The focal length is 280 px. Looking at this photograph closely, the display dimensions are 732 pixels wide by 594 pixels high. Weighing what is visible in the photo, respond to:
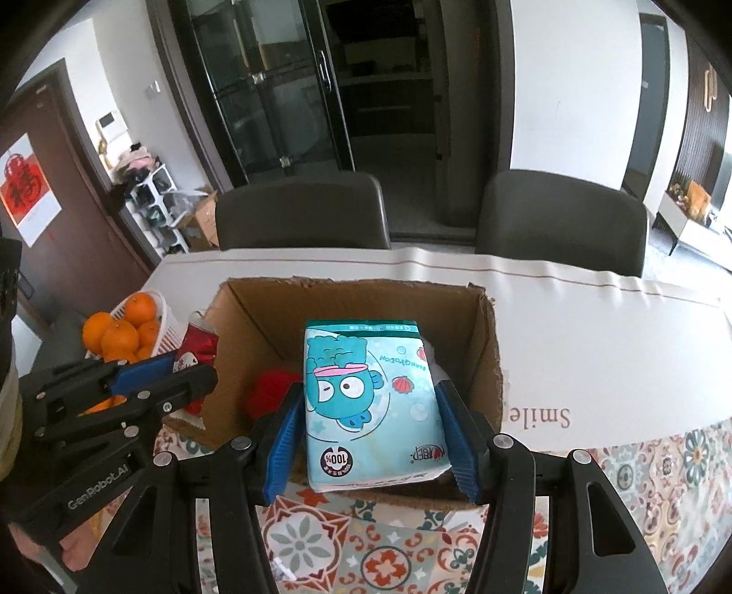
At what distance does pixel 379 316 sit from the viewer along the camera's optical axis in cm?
23.4

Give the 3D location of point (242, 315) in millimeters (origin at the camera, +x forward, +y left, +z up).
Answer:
(271, 132, -1)

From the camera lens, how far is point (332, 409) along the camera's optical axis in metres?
0.096

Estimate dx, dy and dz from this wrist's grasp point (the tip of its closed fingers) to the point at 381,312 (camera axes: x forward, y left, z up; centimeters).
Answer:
(10.1, -0.8, 3.8)

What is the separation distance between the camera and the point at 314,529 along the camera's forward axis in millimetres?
229

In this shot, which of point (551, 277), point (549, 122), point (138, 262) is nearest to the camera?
point (551, 277)

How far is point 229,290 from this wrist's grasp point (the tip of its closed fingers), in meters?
0.189

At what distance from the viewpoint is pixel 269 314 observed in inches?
10.63

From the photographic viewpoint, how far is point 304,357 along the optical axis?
0.109m

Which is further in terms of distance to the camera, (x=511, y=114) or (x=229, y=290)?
(x=511, y=114)

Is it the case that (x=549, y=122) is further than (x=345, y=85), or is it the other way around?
(x=345, y=85)

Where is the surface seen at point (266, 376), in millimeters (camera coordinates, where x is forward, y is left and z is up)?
(261, 102, -61)

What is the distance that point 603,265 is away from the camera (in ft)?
1.271

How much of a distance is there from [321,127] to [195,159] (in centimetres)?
78.0

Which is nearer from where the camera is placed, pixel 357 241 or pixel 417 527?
pixel 417 527

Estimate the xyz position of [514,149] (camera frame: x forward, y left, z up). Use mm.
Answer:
(905, -591, 680)

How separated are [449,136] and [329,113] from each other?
0.591 m

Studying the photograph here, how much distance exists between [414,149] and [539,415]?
273.5 cm

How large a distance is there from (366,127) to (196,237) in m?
2.136

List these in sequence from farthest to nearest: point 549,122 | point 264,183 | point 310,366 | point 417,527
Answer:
point 549,122 → point 264,183 → point 417,527 → point 310,366

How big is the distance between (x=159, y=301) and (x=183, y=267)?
0.186 m

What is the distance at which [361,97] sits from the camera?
2268 mm

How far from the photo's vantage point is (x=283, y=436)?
0.083 meters

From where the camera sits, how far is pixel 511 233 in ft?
1.385

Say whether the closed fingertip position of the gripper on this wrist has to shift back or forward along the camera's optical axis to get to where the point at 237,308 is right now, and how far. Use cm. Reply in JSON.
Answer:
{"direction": "forward", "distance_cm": 13.3}

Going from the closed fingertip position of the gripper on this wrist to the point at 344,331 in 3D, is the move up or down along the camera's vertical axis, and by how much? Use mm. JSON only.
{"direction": "up", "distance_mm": 30}

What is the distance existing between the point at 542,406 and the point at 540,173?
37.5 centimetres
